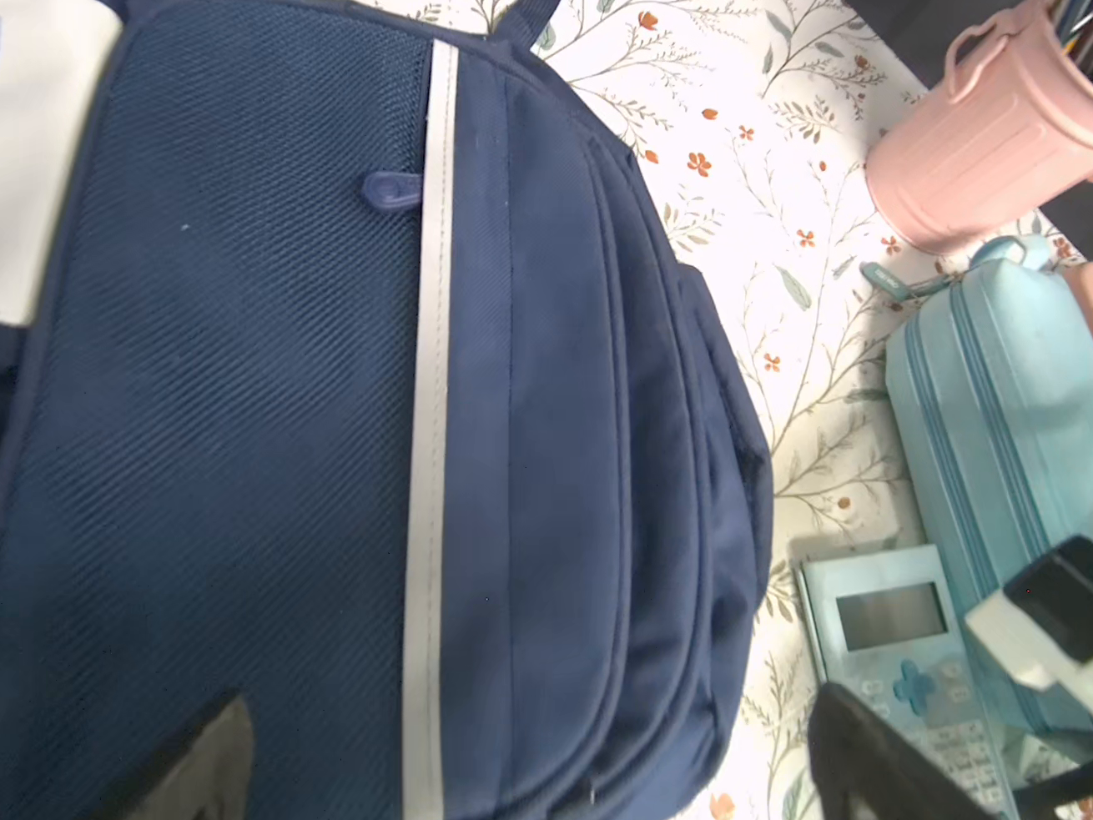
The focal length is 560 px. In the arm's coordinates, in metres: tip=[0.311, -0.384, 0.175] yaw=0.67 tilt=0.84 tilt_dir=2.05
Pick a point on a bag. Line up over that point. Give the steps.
Bag: pixel (1002, 388)
Going straight down, the gripper lands at: (477, 685)
Offset right in the image ≈ 0.261 m
Offset up in the image ≈ 0.112 m
Image right, in the arm's axes = (cos(yaw), sin(yaw)) = (cos(0.67), sin(0.67)) = (0.784, 0.621)
Image up, in the arm's axes = (-sin(yaw), cos(yaw)) = (-0.621, 0.784)
Move = offset right × image right + offset up × image up = 0.261 × (0.784, 0.621) + 0.112 × (-0.621, 0.784) = (0.135, 0.250) m
Goal = tip + move = (0.311, -0.384) + (0.135, 0.250) = (0.446, -0.134) m
Length of the move = √(0.135² + 0.250²) = 0.284 m
Lined up before moving (within 0.02 m)? 0.284 ≥ 0.02, so no
